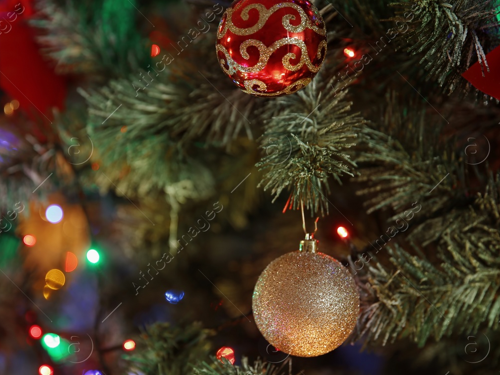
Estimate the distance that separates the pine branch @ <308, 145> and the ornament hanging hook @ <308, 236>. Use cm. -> Around 6.4 cm
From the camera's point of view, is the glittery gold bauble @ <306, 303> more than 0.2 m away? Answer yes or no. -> Yes
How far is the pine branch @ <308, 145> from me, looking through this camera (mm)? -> Around 466 mm
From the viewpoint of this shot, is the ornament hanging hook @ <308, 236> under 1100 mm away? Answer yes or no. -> Yes
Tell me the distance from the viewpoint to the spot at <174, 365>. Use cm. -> Around 54.2 cm
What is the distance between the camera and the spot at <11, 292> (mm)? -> Around 734 mm
